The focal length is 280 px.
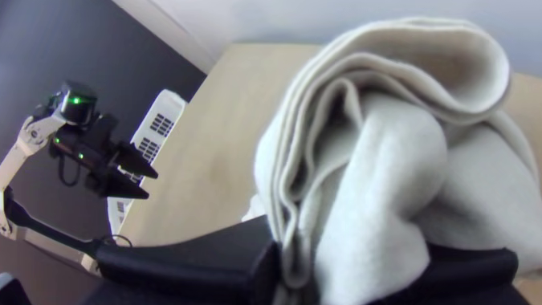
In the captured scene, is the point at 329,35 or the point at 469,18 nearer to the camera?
the point at 469,18

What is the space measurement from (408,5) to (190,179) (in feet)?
1.749

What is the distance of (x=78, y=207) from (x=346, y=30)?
5.376 feet

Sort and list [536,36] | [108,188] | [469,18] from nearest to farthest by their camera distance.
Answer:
1. [536,36]
2. [469,18]
3. [108,188]

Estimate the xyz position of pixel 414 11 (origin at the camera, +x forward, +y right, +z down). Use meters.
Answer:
(0.313, 0.197, -0.200)

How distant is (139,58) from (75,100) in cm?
133.6

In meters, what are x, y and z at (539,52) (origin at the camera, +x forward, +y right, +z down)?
(0.205, 0.333, -0.126)

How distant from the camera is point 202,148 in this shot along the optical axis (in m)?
0.619

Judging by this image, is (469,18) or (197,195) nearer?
(469,18)

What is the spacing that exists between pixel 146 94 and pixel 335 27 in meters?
1.424

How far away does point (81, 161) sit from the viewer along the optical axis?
15.37 inches

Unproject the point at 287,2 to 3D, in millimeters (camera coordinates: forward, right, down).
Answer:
(486, 26, -294)

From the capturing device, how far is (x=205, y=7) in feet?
2.349

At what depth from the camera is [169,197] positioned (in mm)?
630

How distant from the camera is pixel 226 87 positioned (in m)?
0.677

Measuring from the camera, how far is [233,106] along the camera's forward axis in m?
0.609

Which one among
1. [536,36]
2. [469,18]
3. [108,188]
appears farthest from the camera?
[108,188]

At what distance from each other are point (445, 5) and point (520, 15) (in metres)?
0.105

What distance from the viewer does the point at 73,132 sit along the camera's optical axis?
1.281ft

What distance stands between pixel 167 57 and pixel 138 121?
0.439 metres

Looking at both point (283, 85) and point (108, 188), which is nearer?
point (108, 188)

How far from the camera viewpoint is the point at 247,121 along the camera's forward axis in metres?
0.534

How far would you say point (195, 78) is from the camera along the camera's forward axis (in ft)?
5.746
